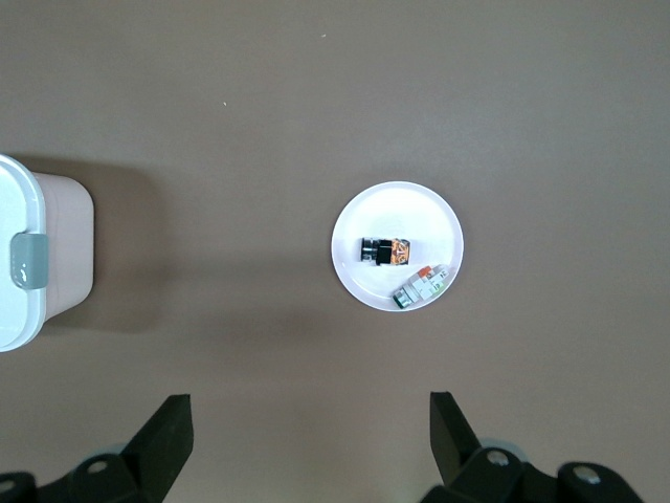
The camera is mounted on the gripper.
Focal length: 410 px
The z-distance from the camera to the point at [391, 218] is five hundred eighty-one millimetres.
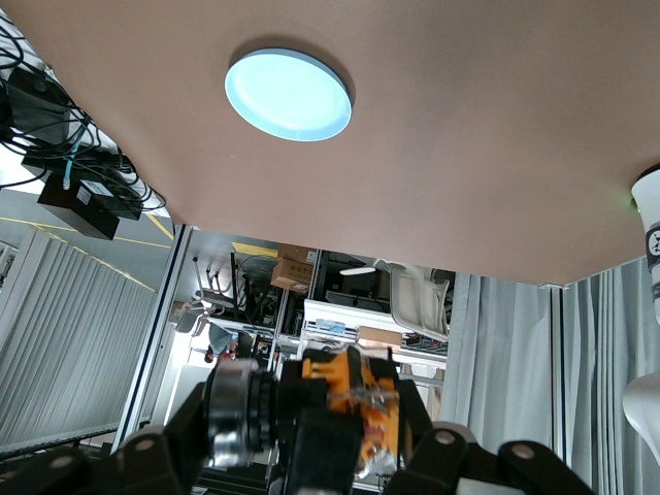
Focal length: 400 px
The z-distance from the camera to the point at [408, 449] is one hundred twenty-four millimetres.
